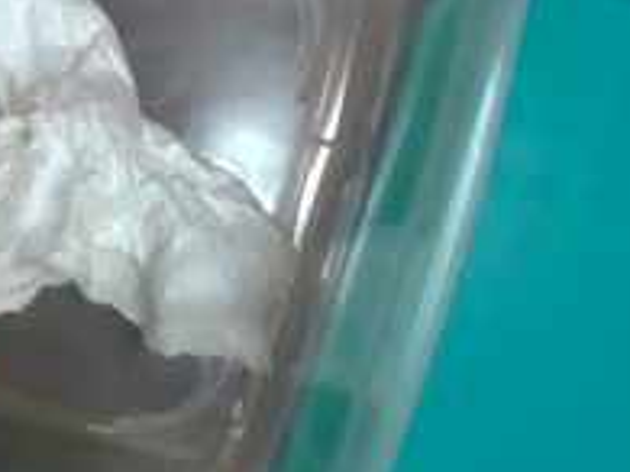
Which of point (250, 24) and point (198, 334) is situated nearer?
point (198, 334)

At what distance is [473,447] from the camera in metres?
0.326

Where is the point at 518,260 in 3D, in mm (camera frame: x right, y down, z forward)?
(62, 8, 327)

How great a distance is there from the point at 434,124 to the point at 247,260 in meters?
0.085

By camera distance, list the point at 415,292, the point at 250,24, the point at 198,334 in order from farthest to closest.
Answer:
the point at 250,24, the point at 198,334, the point at 415,292

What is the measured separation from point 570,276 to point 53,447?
166 millimetres

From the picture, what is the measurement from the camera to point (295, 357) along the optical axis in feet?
0.997

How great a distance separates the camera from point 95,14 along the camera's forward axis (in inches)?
11.10

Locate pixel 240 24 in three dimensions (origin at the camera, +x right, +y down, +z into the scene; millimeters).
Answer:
(-22, -59, 308)

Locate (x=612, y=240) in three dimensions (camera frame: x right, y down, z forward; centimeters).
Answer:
(9.2, 0.2, 33.2)

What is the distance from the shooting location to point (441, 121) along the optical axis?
0.718ft

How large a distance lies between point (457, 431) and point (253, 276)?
87 millimetres

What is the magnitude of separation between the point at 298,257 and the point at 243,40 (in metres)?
0.063

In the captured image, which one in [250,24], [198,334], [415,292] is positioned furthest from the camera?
[250,24]

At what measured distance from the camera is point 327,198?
0.310 metres

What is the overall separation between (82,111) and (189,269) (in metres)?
0.049

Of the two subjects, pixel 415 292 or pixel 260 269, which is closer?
pixel 415 292

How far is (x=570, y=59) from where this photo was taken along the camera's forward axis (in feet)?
1.072

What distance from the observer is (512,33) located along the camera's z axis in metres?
0.215

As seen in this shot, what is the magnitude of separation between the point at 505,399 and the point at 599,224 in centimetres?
6.1

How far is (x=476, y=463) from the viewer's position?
0.326 meters

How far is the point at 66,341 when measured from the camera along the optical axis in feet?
0.976

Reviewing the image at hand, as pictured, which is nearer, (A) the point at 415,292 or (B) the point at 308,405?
(A) the point at 415,292
